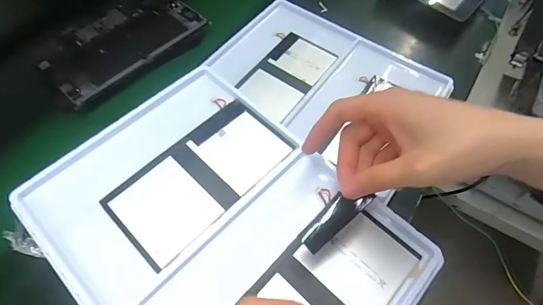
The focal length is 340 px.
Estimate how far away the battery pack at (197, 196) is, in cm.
34.0
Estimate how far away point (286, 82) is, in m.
0.52
